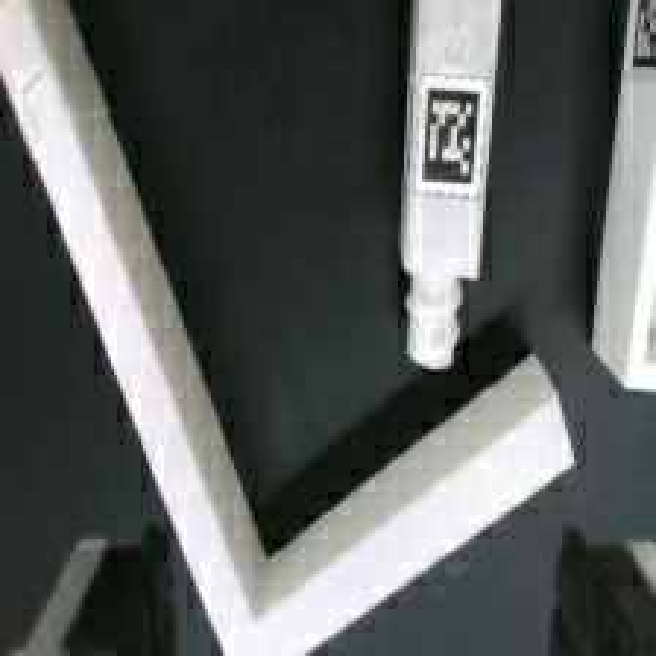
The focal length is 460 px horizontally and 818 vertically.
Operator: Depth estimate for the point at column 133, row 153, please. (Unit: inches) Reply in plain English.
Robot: 8.7 inches, roughly.
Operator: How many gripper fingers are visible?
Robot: Two gripper fingers are visible at the bottom edge.
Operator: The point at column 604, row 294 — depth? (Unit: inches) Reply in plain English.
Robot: The point at column 604, row 294 sits about 8.3 inches away.
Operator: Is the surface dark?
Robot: Yes, the surface is dark.
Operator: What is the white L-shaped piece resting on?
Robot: The white L-shaped piece is resting on a black surface.
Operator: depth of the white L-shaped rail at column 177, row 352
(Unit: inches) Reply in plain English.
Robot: About 8.6 inches from the camera.
